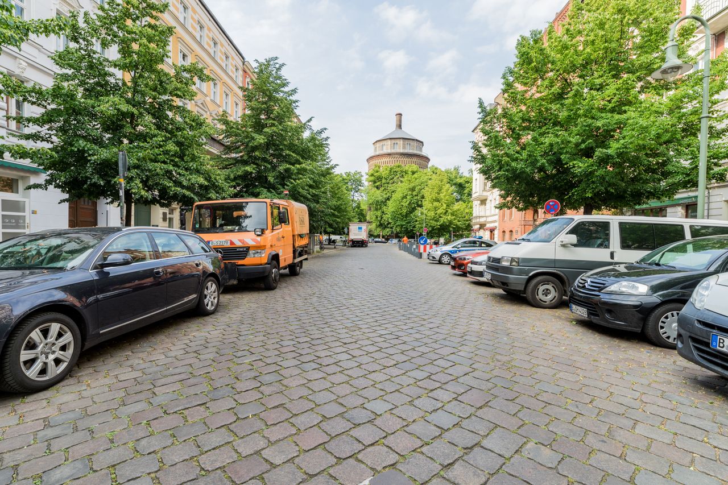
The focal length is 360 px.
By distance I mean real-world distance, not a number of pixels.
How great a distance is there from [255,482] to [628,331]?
234 inches

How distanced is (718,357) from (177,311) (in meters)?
6.56

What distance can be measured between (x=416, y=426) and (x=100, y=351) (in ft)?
13.4

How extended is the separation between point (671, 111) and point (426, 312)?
35.9 feet

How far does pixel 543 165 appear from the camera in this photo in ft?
40.6

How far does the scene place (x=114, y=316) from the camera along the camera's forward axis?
427 centimetres

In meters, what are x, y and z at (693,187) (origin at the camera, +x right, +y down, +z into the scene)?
(10.89, -1.83, 11.99)

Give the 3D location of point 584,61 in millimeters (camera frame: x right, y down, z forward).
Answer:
(7887, -6472, 12969)

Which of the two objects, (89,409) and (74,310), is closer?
(89,409)

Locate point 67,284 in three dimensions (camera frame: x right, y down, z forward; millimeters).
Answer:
(-3039, 426, 3721)

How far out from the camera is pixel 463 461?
2414mm

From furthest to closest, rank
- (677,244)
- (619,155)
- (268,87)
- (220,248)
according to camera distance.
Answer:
(268,87), (619,155), (220,248), (677,244)

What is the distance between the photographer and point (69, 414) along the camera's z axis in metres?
3.01

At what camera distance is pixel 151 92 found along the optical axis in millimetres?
9984

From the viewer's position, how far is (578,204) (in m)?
13.5

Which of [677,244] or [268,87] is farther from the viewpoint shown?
[268,87]

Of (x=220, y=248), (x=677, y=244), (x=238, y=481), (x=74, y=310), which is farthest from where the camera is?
(x=220, y=248)

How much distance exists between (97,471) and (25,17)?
17.8m

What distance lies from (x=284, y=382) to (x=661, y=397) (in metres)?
3.62

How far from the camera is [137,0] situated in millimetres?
10516

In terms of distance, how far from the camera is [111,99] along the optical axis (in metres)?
8.93

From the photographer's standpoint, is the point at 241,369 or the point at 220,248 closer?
the point at 241,369

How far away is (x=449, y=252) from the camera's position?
20672 mm
